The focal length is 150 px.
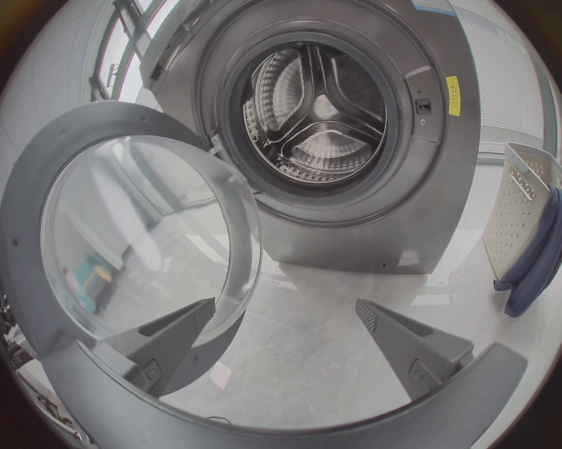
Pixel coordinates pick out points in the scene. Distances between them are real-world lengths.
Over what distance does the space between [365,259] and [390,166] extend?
0.28 metres

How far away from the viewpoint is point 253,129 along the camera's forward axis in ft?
1.66

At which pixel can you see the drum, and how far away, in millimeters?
[316, 111], 412 millimeters

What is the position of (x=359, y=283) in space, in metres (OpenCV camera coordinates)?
(0.258, 0.196, 0.455)

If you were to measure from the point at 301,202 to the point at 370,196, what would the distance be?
0.15m

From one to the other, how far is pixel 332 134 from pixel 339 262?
427mm

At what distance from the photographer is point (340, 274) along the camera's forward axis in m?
0.51

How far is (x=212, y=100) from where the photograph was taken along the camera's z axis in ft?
0.74

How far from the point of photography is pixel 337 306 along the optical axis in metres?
0.43

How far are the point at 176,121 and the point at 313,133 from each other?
0.42 meters

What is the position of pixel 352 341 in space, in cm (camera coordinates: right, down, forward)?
(19.9, 33.1, 33.8)

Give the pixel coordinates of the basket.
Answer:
(518, 216)

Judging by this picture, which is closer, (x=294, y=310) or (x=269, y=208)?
(x=269, y=208)

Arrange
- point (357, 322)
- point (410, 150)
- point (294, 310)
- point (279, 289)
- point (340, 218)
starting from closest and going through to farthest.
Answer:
point (410, 150) < point (340, 218) < point (357, 322) < point (294, 310) < point (279, 289)

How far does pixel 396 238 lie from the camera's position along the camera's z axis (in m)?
0.30

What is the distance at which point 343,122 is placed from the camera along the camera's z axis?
1.333 feet

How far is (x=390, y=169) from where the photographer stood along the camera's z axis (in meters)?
0.21

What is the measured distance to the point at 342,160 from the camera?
0.47 meters

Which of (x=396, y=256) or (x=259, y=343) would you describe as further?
(x=259, y=343)
